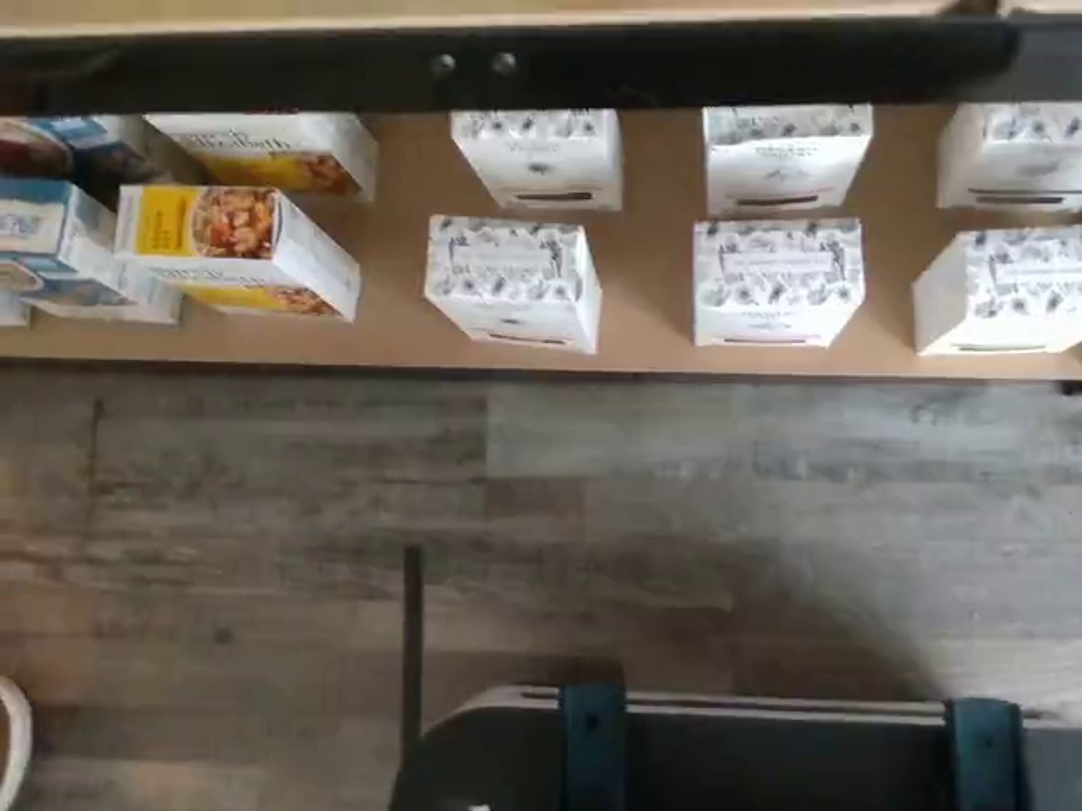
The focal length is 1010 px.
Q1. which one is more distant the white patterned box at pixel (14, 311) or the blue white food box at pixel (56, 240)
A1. the white patterned box

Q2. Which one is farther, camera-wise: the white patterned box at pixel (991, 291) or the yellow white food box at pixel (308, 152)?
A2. the yellow white food box

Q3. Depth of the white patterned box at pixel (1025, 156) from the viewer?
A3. about 31.0 inches

